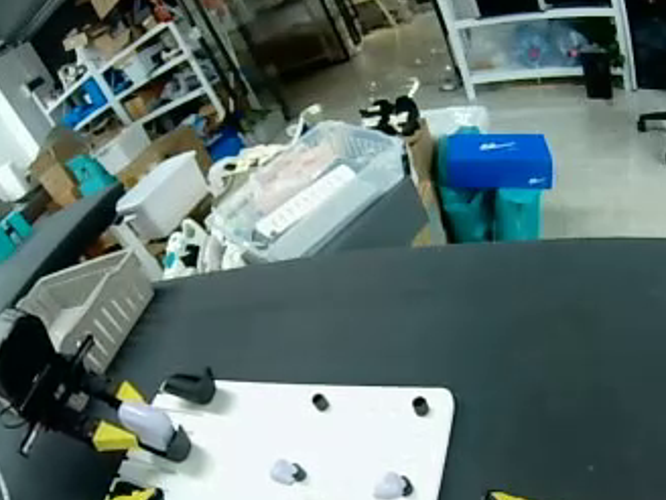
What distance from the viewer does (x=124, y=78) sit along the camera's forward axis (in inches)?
143.06

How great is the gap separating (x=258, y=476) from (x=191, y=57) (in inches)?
140.99

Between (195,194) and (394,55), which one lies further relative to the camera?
(394,55)

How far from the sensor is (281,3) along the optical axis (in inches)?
194.18

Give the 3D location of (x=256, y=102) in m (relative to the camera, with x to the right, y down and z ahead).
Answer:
(-0.685, -1.393, 3.793)

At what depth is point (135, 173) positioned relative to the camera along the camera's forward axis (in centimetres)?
273.6

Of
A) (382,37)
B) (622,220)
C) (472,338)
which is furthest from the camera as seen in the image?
(382,37)

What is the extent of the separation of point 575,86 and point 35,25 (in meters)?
5.507

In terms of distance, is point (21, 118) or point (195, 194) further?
point (21, 118)

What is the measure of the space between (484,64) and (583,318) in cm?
303.3

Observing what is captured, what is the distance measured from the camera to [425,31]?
17.143 ft

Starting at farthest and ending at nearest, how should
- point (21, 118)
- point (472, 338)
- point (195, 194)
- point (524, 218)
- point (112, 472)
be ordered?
point (21, 118) > point (195, 194) > point (524, 218) > point (112, 472) > point (472, 338)

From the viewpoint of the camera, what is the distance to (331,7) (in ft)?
16.307

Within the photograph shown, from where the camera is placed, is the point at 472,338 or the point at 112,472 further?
the point at 112,472

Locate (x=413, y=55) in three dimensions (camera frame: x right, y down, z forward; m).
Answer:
(0.864, -2.176, 4.344)

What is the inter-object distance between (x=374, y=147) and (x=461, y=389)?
0.634 metres

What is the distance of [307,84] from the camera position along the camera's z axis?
4.927 meters

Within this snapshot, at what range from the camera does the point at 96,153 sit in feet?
9.014

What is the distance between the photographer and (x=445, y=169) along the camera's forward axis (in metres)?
1.317

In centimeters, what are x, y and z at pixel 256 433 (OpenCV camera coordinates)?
(-6.2, 14.7, 31.9)

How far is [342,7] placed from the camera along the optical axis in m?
5.125

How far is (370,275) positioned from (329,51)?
213.00 inches

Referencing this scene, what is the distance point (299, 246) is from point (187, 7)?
3.129 meters
